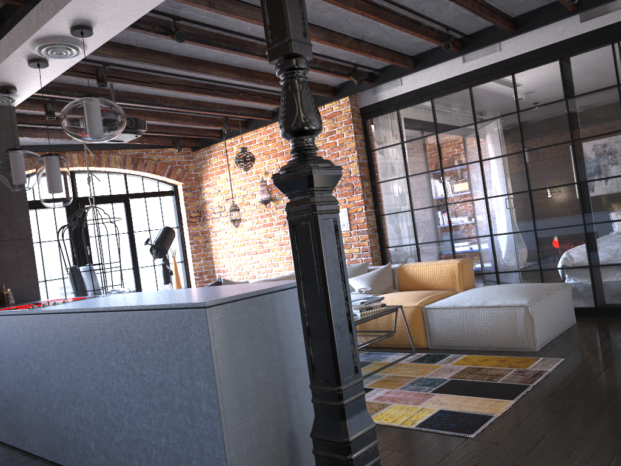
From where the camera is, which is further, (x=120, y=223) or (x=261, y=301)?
(x=120, y=223)

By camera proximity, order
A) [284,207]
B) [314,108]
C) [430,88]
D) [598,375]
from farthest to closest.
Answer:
1. [284,207]
2. [430,88]
3. [598,375]
4. [314,108]

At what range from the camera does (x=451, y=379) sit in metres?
3.42

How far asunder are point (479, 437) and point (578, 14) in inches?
153

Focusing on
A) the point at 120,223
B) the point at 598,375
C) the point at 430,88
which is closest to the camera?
the point at 598,375

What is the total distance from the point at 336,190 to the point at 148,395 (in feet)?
14.4

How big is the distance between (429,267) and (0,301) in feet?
12.1

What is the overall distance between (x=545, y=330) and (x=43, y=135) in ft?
18.4

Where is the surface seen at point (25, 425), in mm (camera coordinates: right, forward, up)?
(-1665, 3137, -1103)

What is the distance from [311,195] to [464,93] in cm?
400

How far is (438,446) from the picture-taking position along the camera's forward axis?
2.44m

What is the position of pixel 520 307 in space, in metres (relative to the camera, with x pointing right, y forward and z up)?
(1.52, 3.90, -0.52)

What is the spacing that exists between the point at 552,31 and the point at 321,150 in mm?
2725

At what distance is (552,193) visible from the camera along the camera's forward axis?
16.2 ft

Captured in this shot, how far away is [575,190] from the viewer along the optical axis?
4.80 m

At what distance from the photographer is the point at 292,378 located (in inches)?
86.5

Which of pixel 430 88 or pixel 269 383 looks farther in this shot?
pixel 430 88

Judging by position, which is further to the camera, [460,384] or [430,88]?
[430,88]

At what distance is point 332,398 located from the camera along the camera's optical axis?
193 cm

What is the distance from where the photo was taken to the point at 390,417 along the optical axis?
9.48ft

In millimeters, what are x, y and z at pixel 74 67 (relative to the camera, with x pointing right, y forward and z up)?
(-1927, 4398, 1380)

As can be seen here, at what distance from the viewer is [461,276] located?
5005 mm

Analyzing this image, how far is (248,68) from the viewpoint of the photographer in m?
5.15
